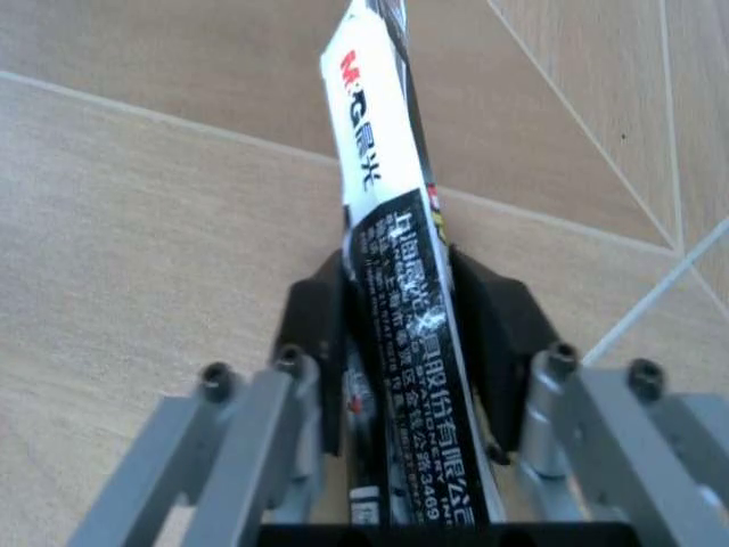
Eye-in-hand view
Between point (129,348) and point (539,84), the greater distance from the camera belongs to point (539,84).
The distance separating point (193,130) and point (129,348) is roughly 64 millimetres.
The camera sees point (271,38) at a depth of 150 millimetres.
